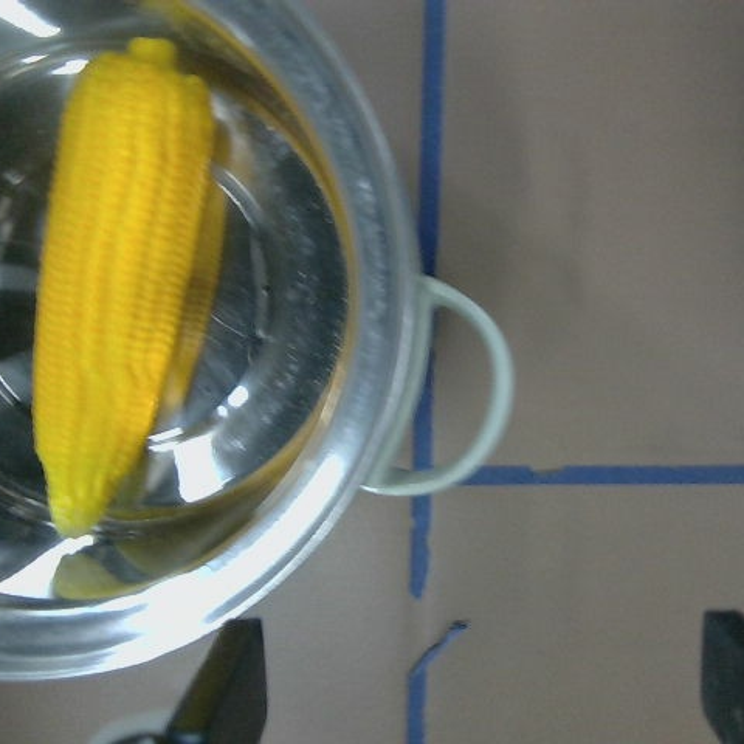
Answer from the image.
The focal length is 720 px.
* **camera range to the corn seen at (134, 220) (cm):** 24.8
